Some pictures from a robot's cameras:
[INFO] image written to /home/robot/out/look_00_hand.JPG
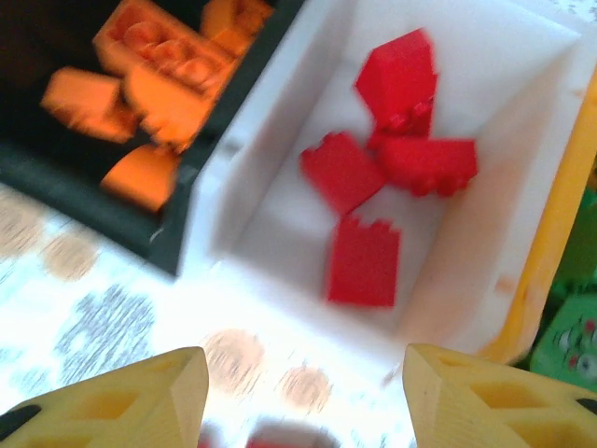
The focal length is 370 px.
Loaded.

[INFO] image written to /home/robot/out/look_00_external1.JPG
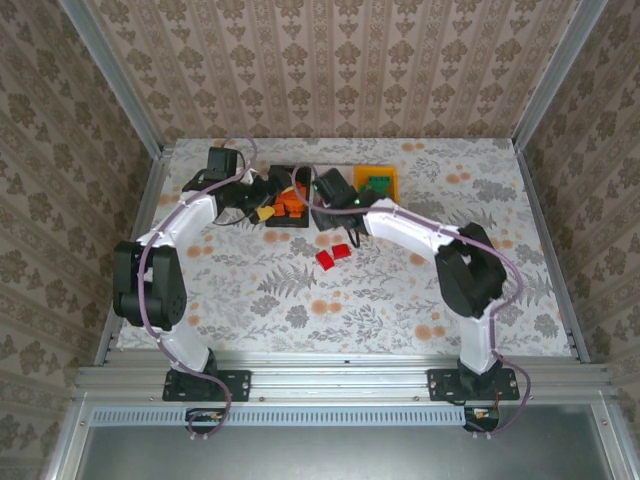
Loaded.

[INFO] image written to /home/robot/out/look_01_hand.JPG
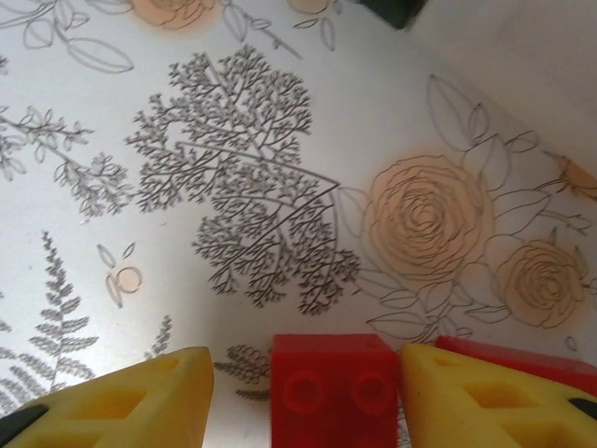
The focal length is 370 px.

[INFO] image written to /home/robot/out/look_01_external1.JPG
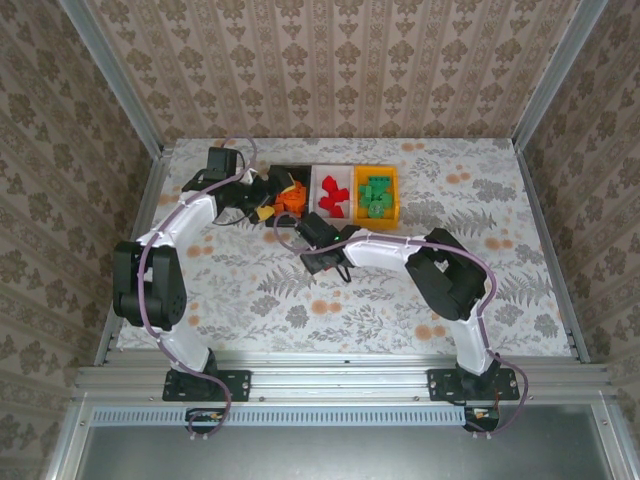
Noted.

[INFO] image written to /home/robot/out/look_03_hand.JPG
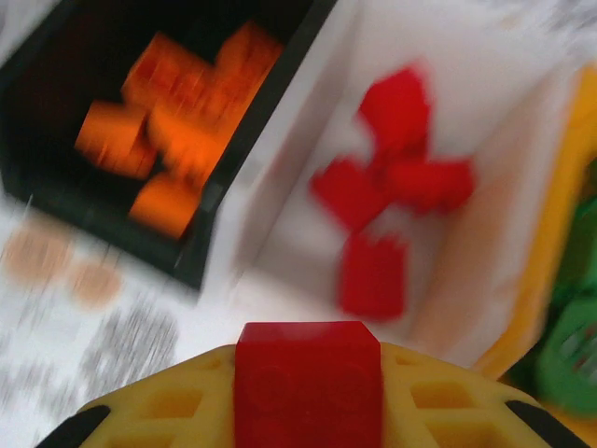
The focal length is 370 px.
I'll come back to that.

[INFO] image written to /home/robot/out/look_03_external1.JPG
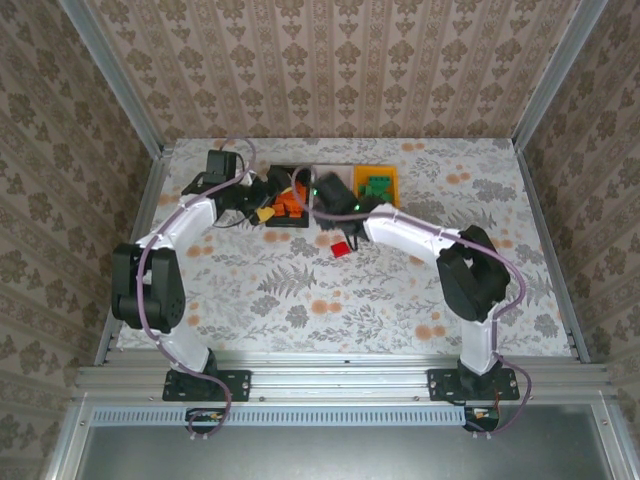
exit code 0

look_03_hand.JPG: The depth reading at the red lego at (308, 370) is 73 mm.
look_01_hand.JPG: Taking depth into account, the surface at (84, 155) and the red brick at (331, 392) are 96 mm apart.
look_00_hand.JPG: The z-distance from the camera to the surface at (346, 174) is 199 mm.
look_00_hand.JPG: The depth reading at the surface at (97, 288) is 196 mm.
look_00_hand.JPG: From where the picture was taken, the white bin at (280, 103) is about 144 mm away.
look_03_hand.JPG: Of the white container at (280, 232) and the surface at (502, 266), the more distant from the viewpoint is the white container at (280, 232).
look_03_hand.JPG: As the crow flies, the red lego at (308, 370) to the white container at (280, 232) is 151 mm.
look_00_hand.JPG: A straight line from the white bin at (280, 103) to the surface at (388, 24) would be 92 mm long.
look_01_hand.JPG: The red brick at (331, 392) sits 86 mm from the camera.
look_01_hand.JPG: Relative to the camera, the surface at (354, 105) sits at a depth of 112 mm.
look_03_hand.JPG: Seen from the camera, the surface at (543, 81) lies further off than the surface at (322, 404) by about 107 mm.
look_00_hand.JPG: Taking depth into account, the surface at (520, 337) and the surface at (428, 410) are 67 mm apart.
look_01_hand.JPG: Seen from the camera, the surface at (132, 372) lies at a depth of 75 mm.
